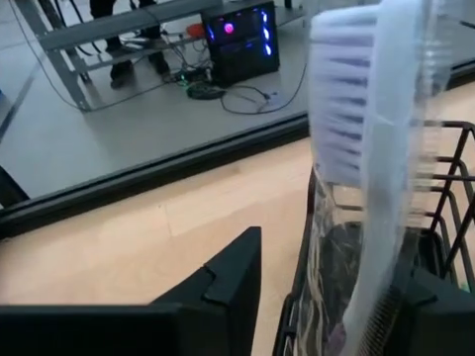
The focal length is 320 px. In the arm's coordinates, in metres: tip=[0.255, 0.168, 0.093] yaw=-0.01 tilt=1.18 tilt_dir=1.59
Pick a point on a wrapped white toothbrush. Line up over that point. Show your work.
Wrapped white toothbrush: at (382, 178)
Going straight down, the gripper lands at: (300, 352)
Offset right in the image ≈ 0.014 m
Offset up in the image ≈ -0.026 m (measured in the arm's xy plane; from this camera angle, the point appears above the landing spot)
Image right, in the arm's axes = (cos(yaw), sin(yaw)) = (cos(-0.01), sin(-0.01)) = (1.000, -0.010)
Image up, in the arm's axes = (-sin(yaw), cos(yaw)) = (0.010, 1.000)
Move = offset right × image right + offset up × image up = 0.014 × (1.000, -0.010) + (-0.026) × (0.010, 1.000) = (0.014, -0.026) m
Goal = tip + move = (0.255, 0.168) + (0.014, -0.026) = (0.269, 0.142) m
Distance to move = √(0.014² + (-0.026)²) = 0.030 m
Lined up to begin with (within 0.02 m)? 0.030 ≥ 0.02, so no
